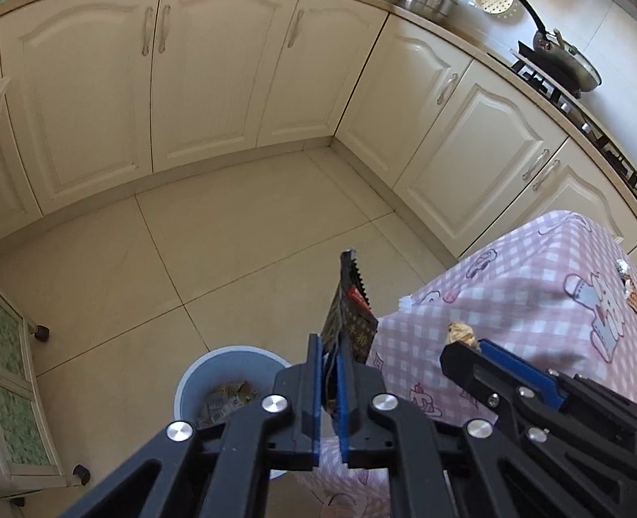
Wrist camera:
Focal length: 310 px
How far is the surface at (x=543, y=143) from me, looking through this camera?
71.9 centimeters
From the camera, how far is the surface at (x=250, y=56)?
79.7 centimeters
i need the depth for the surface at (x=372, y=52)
105.5 centimeters
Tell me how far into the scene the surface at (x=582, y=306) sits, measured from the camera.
17.4 centimeters
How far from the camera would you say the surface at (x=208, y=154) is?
104.3 centimeters
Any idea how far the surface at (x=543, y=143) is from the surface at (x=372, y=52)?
77.4 centimeters
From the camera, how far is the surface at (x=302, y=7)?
72.5 centimeters
